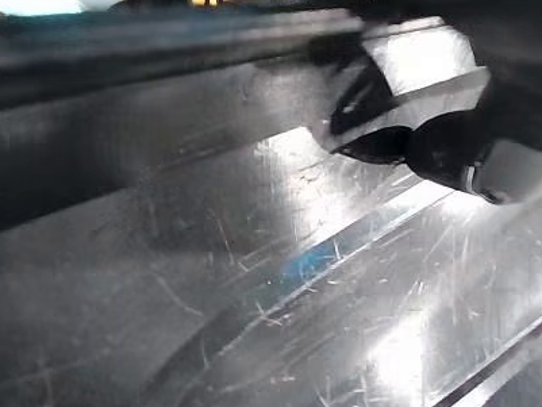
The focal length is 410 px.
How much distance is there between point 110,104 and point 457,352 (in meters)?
0.131

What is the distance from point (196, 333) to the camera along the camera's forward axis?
0.089m

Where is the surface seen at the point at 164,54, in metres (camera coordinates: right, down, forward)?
(-0.018, -0.026, 0.068)

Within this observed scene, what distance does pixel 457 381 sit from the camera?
0.455 feet

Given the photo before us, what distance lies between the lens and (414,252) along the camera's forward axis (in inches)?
4.70

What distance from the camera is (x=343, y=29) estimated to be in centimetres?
8.8

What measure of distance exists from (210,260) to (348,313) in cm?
4.4

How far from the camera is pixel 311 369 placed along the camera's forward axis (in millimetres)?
108

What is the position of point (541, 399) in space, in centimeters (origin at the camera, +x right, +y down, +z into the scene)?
(11.1, 8.0, 16.9)

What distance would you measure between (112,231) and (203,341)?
0.032 m

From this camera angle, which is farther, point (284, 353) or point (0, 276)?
point (284, 353)

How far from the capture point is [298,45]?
0.084 meters

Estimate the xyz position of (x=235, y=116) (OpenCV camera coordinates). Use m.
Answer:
(-0.007, -0.018, 0.084)

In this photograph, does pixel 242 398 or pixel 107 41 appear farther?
pixel 242 398

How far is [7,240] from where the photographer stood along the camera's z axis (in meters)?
0.069

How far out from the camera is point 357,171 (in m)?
0.104

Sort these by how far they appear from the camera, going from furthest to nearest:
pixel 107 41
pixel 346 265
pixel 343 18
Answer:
1. pixel 346 265
2. pixel 343 18
3. pixel 107 41

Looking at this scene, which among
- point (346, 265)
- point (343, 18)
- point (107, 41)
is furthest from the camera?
point (346, 265)

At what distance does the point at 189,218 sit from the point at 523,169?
2.68 inches

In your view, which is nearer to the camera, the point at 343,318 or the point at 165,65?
the point at 165,65

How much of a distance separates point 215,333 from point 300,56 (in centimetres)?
6.4

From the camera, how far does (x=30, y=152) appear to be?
67 mm
